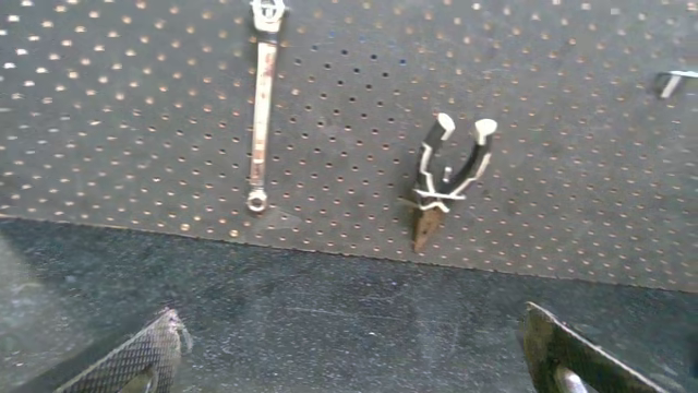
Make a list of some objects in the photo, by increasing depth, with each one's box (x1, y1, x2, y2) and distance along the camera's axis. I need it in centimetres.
1. silver wrench: [246, 0, 286, 213]; 33.5 cm
2. black pegboard: [0, 0, 698, 291]; 33.8 cm
3. black handled pliers: [413, 112, 497, 252]; 34.1 cm

